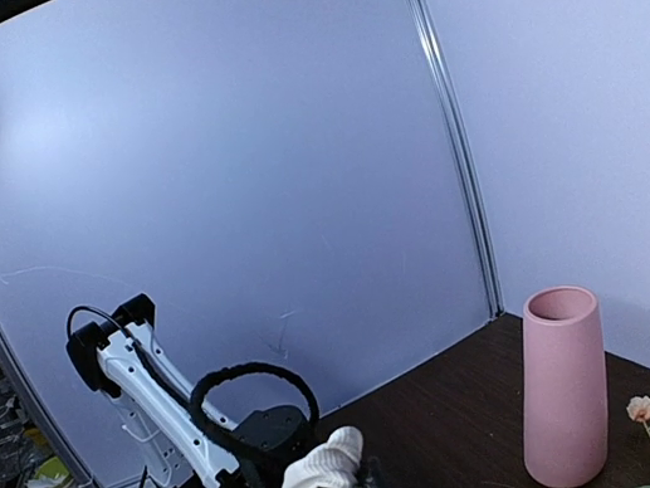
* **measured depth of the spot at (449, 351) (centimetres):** 88
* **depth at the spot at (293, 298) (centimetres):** 81
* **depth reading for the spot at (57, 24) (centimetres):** 58
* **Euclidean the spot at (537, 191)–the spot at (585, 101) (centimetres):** 22
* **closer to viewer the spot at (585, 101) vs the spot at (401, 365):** spot at (585, 101)
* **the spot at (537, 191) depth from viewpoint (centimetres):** 74
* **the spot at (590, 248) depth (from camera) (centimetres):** 66
